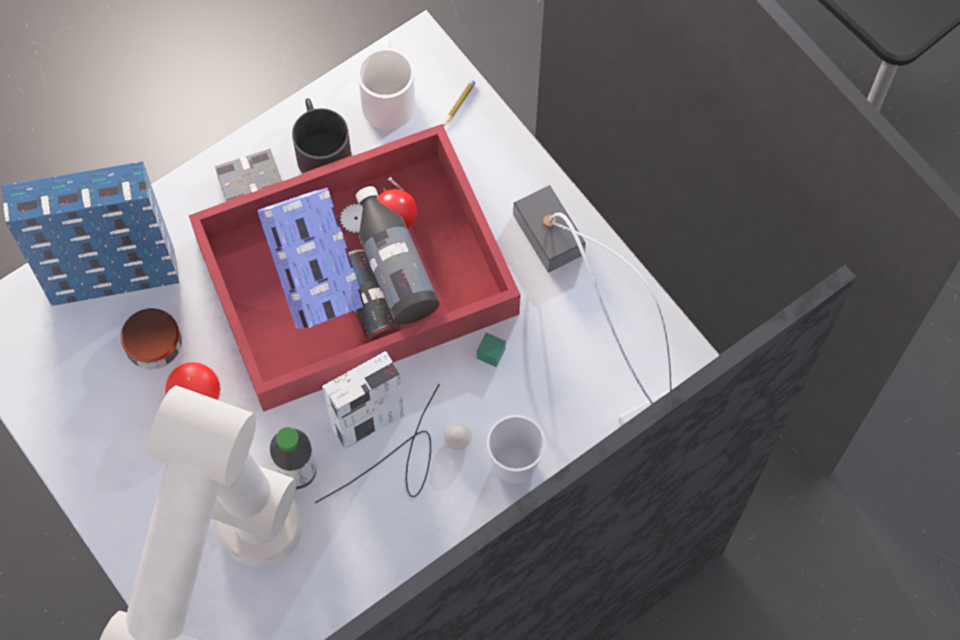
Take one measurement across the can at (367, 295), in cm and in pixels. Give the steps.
Physical size ≈ 13.9 cm
Edge pixels: (349, 252), (384, 336)
Size in the image = √((384 - 349)² + (336 - 252)²) = 91 px
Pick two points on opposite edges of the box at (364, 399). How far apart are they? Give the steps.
Physical size ≈ 11.2 cm
Edge pixels: (330, 419), (399, 381)
Size in the image = √((399 - 330)² + (419 - 381)²) = 79 px
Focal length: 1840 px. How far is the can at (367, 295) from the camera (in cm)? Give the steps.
Distance = focal length × physical size / size in the image = 1840 × 13.9 / 91 = 281.1 cm
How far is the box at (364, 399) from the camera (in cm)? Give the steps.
Distance = focal length × physical size / size in the image = 1840 × 11.2 / 79 = 260.9 cm
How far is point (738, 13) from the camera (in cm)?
257.6
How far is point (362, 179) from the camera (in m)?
2.767
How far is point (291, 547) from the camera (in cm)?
253.9
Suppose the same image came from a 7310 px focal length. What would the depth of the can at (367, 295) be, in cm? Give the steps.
Distance = focal length × physical size / size in the image = 7310 × 13.9 / 91 = 1116.6 cm
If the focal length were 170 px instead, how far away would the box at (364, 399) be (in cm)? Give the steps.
Distance = focal length × physical size / size in the image = 170 × 11.2 / 79 = 24.1 cm
